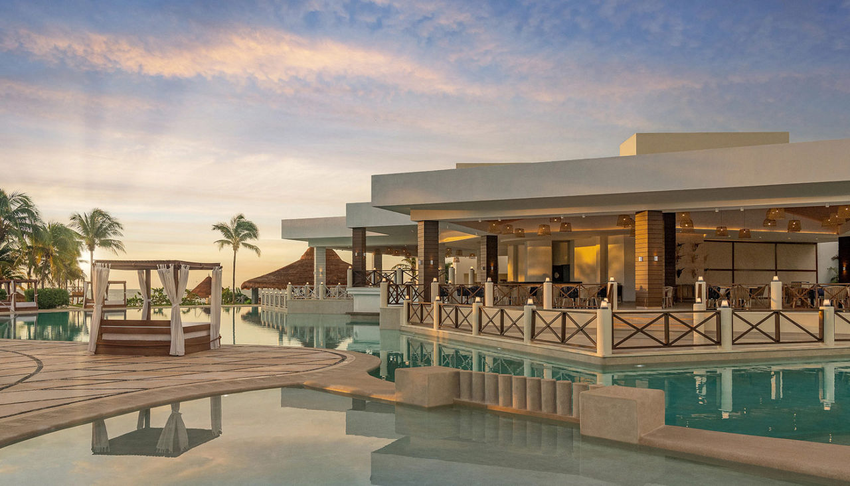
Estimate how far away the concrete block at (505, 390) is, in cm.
716.8
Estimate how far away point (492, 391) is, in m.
7.29
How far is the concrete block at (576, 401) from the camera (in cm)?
660.9
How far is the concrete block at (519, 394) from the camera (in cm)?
705.9
